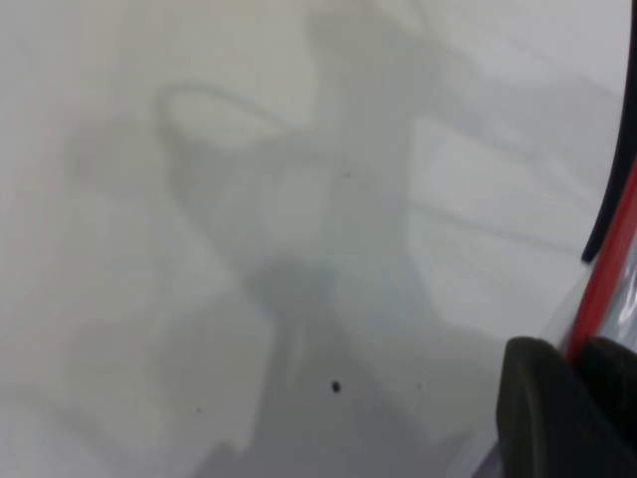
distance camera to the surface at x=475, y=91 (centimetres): 34.7
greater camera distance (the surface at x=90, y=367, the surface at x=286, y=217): surface at x=286, y=217
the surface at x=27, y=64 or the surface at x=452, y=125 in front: surface at x=27, y=64
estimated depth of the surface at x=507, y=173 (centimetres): 33.0
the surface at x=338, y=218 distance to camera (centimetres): 26.4
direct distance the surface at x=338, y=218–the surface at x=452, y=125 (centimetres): 10.1
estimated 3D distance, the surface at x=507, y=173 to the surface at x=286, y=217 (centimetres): 14.1
